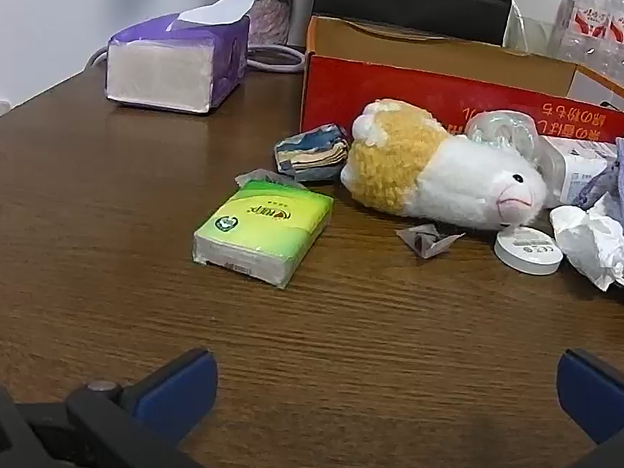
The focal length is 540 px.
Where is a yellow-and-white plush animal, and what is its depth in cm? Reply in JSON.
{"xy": [405, 165], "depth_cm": 29.3}
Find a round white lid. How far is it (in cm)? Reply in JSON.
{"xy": [524, 249], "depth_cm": 29.5}
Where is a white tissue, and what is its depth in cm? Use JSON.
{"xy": [592, 240], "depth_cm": 27.4}
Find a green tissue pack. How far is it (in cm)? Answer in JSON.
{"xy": [266, 227], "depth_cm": 24.6}
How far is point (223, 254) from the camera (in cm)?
23.9
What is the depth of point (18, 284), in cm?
20.5
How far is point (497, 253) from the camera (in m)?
0.298
